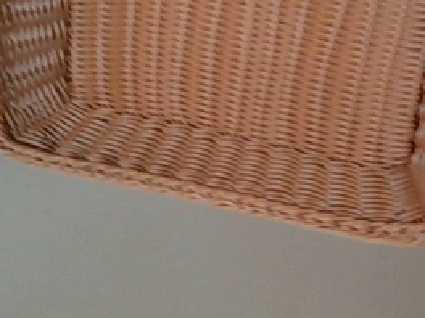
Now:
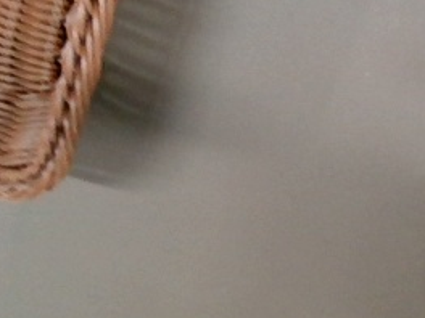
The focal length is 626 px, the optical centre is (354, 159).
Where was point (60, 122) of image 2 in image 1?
out of view
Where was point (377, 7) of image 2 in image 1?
out of view
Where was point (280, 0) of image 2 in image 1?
out of view
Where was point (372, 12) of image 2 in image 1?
out of view
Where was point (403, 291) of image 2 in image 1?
out of view
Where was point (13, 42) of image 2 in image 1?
[379, 132]
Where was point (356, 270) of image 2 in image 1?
out of view
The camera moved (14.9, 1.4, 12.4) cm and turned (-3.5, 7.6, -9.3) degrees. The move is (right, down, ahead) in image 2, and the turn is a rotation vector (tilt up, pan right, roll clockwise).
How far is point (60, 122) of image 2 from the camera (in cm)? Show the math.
Match in image 1: out of view, so can't triangulate
Depth ~ 29.6 cm
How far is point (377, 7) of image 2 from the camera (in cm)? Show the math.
Match in image 1: out of view, so can't triangulate
Depth ~ 34.1 cm
